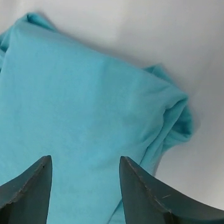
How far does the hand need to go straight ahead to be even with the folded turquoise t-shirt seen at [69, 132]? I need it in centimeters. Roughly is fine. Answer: Looks like 10 centimeters.
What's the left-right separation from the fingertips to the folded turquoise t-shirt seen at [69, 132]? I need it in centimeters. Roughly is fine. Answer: From here, 2 centimeters to the left.
